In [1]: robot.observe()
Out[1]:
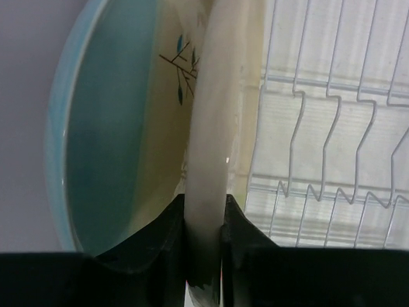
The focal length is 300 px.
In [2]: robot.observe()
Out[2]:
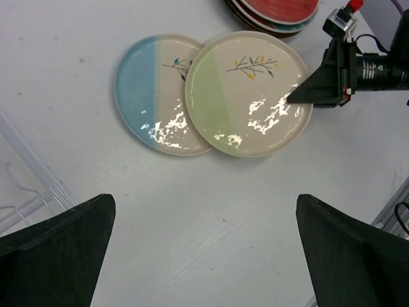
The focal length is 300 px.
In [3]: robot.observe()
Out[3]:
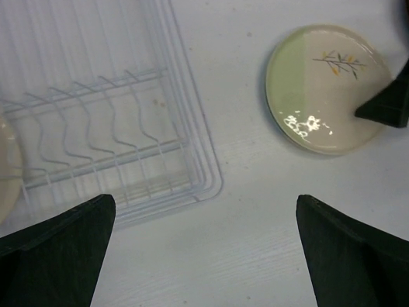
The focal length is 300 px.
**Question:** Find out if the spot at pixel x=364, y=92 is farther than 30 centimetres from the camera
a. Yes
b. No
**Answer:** a

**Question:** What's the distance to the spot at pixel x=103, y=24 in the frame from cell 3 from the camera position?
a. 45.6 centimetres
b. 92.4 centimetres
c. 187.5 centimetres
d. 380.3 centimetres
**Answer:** a

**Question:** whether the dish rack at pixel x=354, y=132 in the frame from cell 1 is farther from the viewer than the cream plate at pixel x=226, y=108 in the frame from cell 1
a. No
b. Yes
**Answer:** b

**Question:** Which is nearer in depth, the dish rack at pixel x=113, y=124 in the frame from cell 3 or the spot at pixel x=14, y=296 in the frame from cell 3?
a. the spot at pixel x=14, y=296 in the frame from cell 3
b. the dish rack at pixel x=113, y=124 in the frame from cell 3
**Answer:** a

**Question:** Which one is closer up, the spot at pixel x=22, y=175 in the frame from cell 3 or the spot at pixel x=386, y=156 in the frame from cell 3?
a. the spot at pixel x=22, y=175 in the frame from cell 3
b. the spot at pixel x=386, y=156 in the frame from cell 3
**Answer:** a

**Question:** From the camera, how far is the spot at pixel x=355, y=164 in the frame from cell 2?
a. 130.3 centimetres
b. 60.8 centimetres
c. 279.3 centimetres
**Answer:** b

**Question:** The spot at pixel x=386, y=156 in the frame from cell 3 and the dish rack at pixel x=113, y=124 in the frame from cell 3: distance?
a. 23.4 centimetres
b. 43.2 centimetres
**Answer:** b

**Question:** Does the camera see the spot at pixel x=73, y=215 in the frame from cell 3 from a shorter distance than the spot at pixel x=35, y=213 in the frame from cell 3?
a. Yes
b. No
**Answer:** a

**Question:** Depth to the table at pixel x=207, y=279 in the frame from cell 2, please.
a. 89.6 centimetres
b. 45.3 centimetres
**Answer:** b

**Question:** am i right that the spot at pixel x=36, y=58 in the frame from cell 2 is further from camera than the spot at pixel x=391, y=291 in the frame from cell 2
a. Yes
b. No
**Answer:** a

